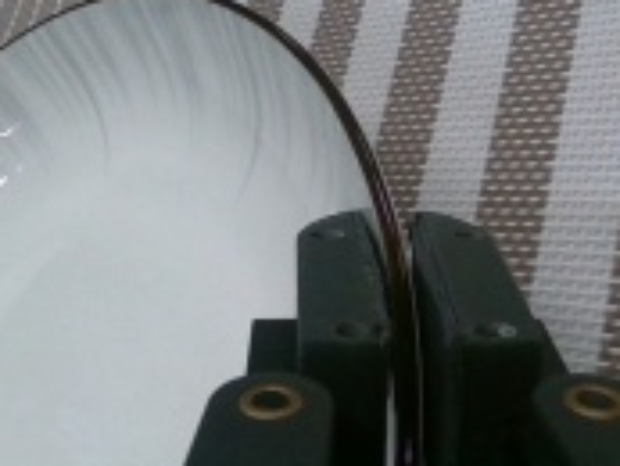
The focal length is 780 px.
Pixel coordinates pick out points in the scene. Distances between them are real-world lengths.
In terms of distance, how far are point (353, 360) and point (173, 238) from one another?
0.09 meters

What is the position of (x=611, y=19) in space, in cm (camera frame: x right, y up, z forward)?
(4.7, 3.3, 12.1)

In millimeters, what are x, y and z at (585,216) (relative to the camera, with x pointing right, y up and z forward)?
(40, 2, 112)

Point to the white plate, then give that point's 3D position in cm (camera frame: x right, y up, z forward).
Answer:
[105, 342], at (-4.1, -2.2, 15.9)

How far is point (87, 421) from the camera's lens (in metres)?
0.15

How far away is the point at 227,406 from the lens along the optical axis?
0.223 feet

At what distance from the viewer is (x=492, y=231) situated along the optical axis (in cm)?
12.0

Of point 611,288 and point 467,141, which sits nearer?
point 611,288

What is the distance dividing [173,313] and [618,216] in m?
0.08

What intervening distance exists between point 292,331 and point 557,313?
43mm

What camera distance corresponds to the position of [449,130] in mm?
132

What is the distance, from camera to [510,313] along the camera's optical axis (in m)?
0.08

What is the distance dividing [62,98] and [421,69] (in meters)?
0.09

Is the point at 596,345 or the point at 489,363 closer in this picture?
the point at 489,363

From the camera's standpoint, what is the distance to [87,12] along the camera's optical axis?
0.553ft

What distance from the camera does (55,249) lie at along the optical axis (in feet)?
0.58

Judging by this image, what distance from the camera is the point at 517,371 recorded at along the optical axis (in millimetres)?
72
